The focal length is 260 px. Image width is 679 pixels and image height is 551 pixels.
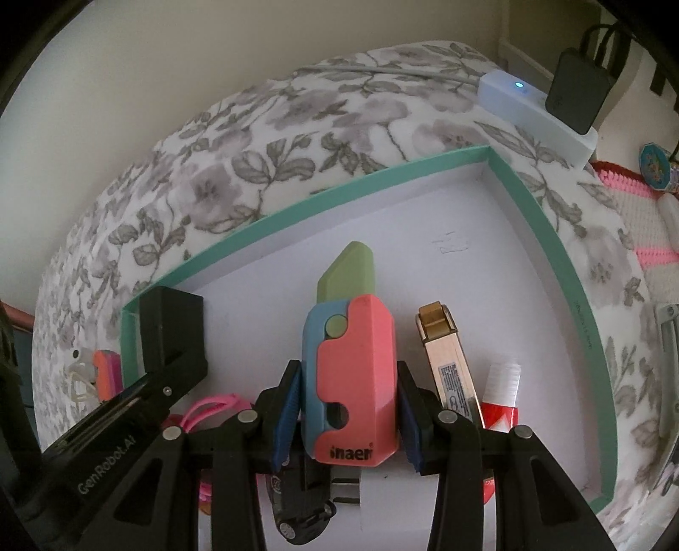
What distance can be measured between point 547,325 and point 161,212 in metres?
0.325

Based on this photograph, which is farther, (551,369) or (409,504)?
(551,369)

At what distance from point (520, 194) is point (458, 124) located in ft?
0.309

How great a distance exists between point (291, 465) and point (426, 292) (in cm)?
10.7

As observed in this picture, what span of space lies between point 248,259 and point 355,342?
9.7 centimetres

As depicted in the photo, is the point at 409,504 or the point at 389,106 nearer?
the point at 409,504

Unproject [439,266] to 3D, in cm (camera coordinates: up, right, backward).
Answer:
(1.8, 5.1, -13.4)

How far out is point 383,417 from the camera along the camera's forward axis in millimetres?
88

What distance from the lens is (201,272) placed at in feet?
0.506

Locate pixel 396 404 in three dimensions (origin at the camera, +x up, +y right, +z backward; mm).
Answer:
(-41, 20, -93)

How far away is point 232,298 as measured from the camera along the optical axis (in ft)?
0.518

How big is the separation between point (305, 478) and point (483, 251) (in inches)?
5.82

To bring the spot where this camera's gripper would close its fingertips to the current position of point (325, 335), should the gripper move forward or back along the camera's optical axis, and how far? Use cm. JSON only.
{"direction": "back", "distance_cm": 2.4}

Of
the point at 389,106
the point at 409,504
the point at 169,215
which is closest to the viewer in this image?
the point at 409,504

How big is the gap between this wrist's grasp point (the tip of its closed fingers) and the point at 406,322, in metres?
0.039

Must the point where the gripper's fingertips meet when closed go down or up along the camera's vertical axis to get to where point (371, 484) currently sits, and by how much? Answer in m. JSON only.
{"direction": "down", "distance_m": 0.042}

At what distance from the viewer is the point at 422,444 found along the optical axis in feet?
0.222

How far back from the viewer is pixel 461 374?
92mm

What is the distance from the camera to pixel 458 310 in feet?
0.412

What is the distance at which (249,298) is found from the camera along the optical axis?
15.5 cm

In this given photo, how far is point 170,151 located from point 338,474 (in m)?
0.394

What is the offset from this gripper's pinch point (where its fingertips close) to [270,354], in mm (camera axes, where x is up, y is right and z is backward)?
(5, -43, -13)

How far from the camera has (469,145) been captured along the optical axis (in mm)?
152

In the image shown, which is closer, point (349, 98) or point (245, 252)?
point (245, 252)

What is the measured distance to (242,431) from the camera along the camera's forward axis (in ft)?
0.225

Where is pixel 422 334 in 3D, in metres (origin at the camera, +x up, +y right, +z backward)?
(-0.015, 0.033, -0.108)

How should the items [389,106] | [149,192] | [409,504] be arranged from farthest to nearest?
[149,192] > [389,106] > [409,504]
